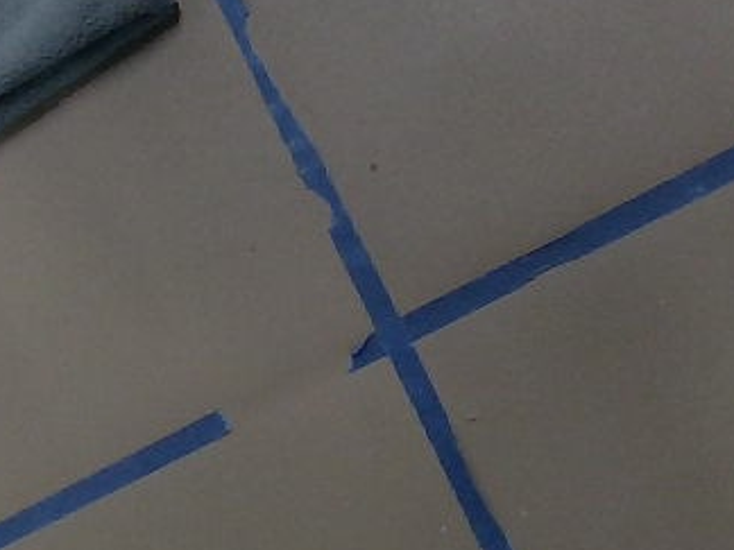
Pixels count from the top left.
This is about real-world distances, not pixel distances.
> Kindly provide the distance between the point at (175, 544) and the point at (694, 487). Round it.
The point at (694, 487) lies at a distance from the point at (175, 544) of about 19 cm.
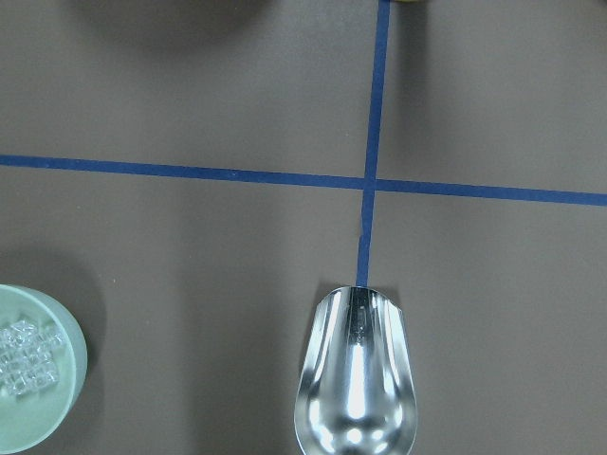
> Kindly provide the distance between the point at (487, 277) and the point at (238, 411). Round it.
The point at (238, 411) lies at a distance from the point at (487, 277) of about 25 cm.
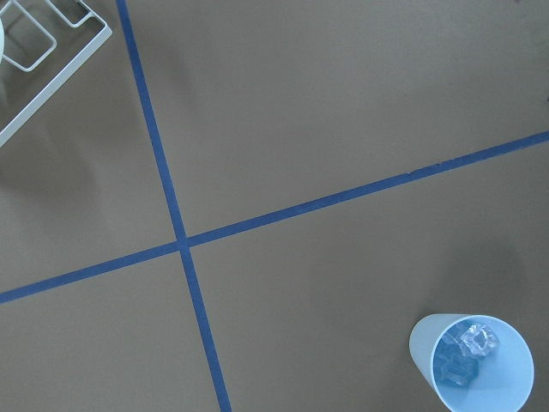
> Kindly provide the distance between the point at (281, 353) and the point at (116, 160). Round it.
The point at (116, 160) lies at a distance from the point at (281, 353) of about 25 cm.
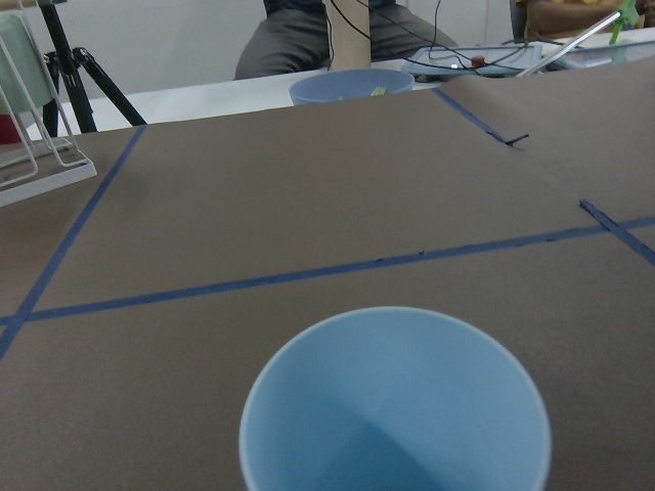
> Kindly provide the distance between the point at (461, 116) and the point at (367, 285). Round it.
The point at (367, 285) lies at a distance from the point at (461, 116) of about 33 cm.
